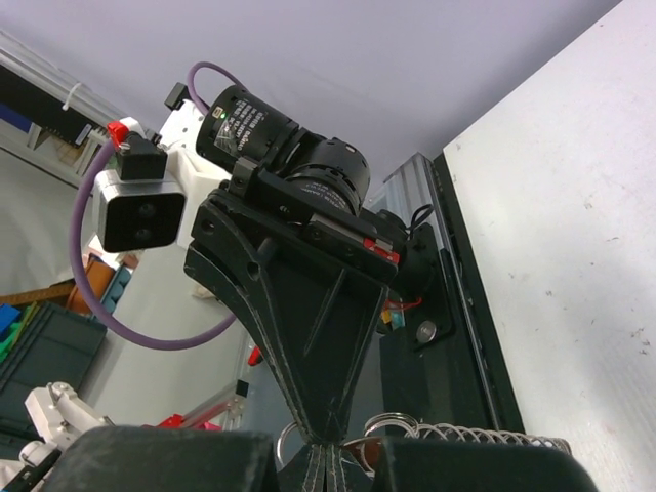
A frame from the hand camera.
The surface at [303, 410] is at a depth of 14.9cm.
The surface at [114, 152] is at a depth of 20.4cm.
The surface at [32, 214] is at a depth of 210.7cm.
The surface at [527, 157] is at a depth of 50.8cm.
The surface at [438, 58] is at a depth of 63.3cm.
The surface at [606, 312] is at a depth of 34.5cm.
